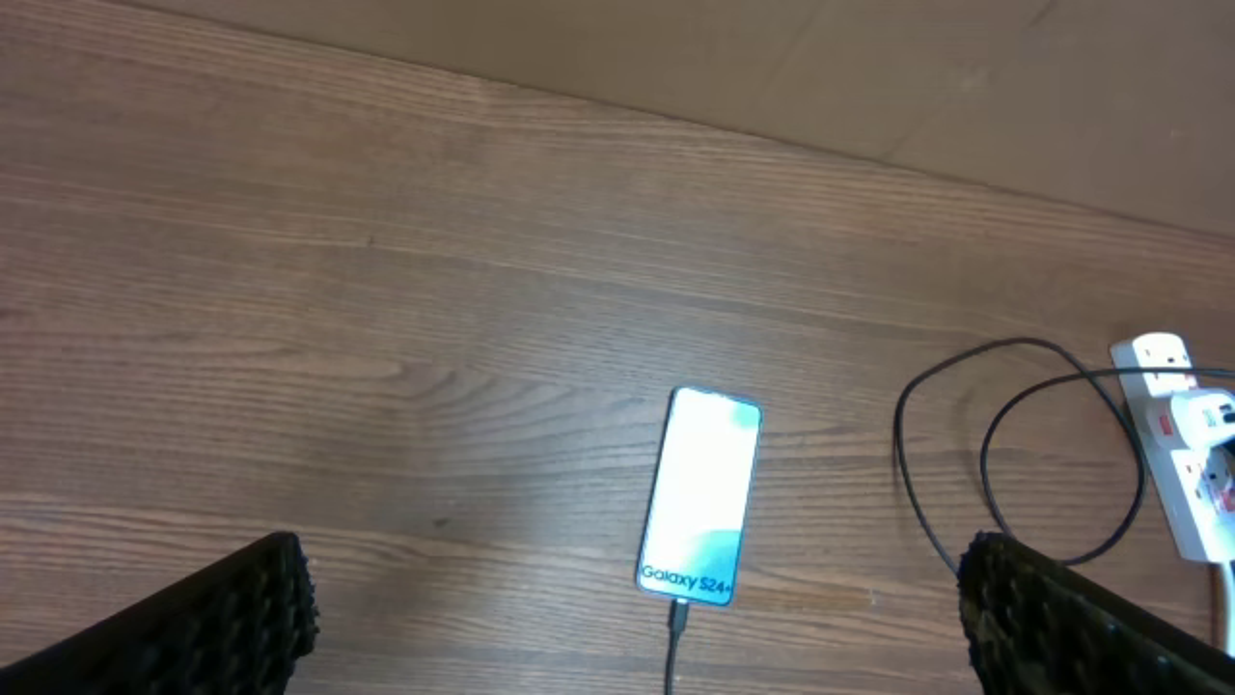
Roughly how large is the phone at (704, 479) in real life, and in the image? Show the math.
Physical size ≈ 15.8 cm
Endpoints: (681, 597), (722, 394)
Size in the image = √((722 - 681)² + (597 - 394)²) = 207 px
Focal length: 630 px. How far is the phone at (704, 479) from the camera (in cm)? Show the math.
Depth = focal length × physical size / size in the image = 630 × 15.8 / 207 = 48.1 cm
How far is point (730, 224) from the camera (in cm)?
55.2
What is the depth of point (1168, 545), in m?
0.571
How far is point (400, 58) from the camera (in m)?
0.522
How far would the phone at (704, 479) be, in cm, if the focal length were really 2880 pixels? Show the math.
Depth = focal length × physical size / size in the image = 2880 × 15.8 / 207 = 219.8 cm
